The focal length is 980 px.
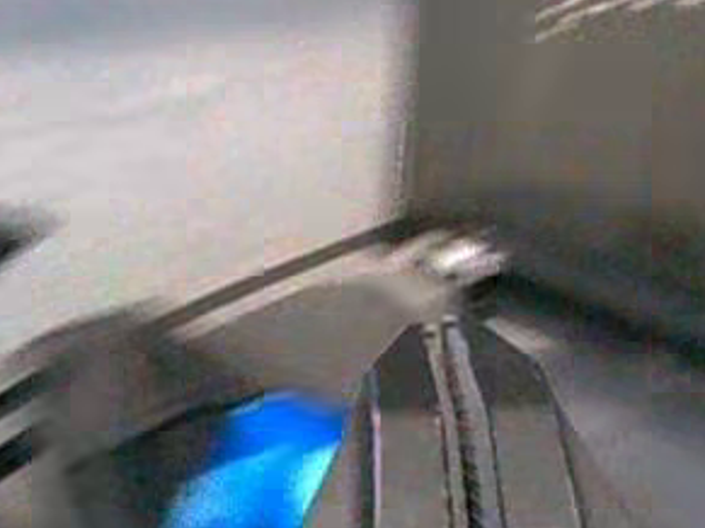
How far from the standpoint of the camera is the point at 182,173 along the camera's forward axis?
22.81 inches

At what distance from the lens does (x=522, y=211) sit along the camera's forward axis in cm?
42.0

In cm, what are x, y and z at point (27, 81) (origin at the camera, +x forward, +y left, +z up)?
(52.4, 17.8, 10.0)

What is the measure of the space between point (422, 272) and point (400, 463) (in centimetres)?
35.7

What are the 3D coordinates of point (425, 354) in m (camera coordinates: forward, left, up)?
(0.097, -0.007, -0.009)

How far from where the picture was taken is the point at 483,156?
425mm

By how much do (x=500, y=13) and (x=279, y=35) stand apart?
21.7 cm

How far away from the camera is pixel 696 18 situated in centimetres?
34.6

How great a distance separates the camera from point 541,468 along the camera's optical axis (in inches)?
3.18

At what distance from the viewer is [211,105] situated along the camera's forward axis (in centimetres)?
58.0

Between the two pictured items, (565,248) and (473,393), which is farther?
(565,248)

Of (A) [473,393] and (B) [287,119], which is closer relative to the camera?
(A) [473,393]

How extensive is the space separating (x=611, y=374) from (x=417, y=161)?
5.18 inches

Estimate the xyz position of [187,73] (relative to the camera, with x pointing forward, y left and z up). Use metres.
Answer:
(0.569, 0.098, 0.112)

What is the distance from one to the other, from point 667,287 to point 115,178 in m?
0.321

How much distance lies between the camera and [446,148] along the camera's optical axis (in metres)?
0.435

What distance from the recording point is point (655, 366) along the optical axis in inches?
14.75

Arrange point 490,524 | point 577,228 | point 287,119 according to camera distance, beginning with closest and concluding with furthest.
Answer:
point 490,524, point 577,228, point 287,119

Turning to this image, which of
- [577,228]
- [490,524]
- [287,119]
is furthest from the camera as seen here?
[287,119]

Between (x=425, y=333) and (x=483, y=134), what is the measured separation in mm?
330

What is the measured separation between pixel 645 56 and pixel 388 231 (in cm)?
15.1

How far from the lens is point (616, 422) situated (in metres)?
0.374

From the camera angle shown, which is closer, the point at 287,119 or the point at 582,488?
the point at 582,488
